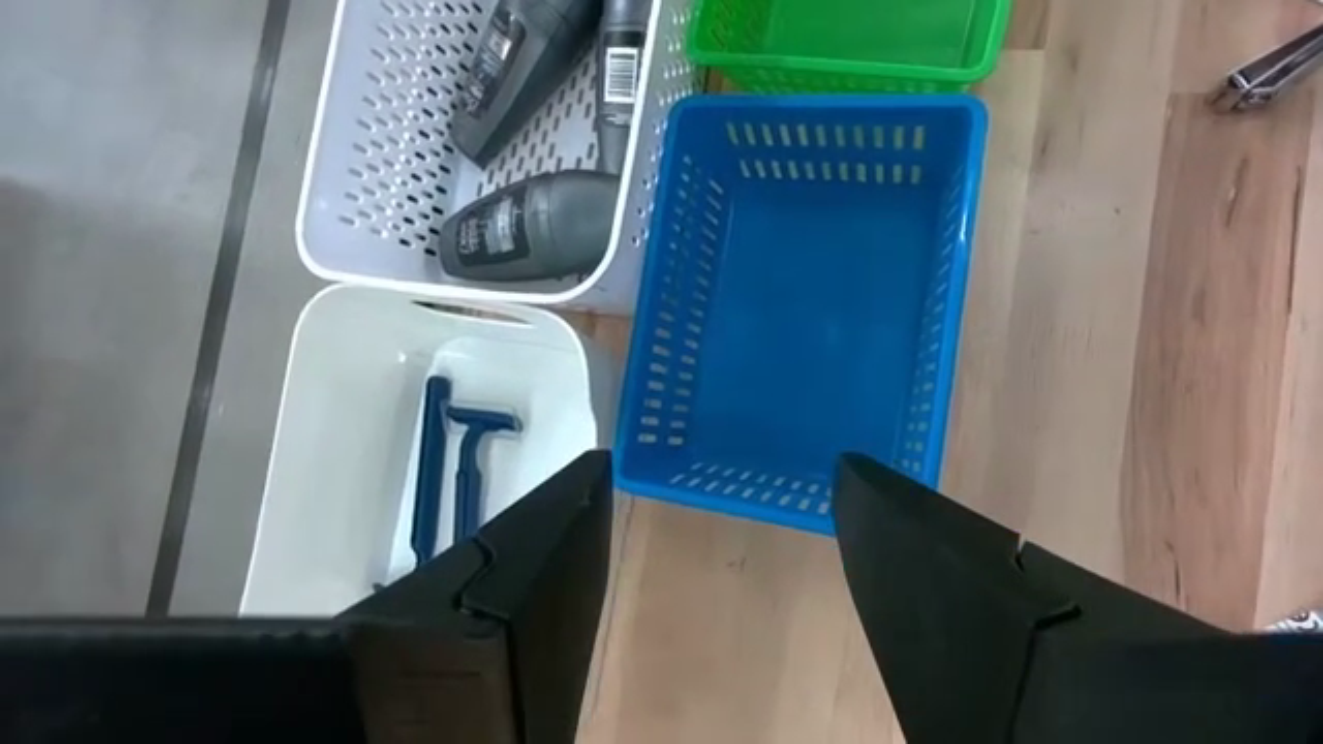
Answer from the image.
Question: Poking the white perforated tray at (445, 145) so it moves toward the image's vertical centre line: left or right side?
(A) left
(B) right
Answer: A

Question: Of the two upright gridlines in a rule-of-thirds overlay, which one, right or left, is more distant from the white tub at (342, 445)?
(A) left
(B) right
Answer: B

